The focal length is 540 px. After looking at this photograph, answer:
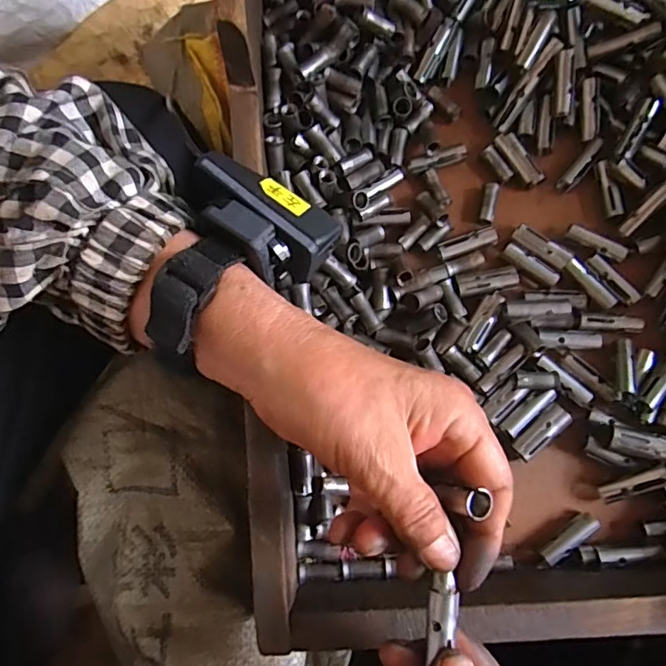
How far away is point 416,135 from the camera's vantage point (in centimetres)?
34.9

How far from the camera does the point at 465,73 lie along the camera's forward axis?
0.353 metres

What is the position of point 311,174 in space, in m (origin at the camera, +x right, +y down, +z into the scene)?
(-0.013, -0.095, 0.321)

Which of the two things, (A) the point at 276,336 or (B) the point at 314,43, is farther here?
(B) the point at 314,43

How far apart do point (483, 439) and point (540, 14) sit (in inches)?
10.74

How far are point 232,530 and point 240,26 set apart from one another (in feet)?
0.926

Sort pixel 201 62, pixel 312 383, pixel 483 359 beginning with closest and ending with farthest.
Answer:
pixel 312 383
pixel 483 359
pixel 201 62

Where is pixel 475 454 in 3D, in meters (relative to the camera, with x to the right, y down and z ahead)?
(0.058, 0.050, 0.218)

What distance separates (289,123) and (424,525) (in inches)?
9.31

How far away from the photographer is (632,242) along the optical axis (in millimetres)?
331

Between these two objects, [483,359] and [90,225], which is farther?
[483,359]

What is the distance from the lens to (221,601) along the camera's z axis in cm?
30.8

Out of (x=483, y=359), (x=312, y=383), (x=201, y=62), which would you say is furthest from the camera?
(x=201, y=62)

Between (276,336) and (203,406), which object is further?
(203,406)

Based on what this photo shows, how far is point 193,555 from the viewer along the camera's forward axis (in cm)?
31.4

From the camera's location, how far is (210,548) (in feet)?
1.039

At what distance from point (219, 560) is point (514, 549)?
172mm

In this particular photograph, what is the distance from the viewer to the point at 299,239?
23.7 cm

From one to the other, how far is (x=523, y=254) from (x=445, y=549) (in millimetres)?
191

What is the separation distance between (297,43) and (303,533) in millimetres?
296

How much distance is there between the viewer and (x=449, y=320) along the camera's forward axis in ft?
1.053

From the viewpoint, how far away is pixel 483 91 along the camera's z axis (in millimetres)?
348

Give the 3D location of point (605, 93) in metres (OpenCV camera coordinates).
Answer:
(0.172, -0.152, 0.340)
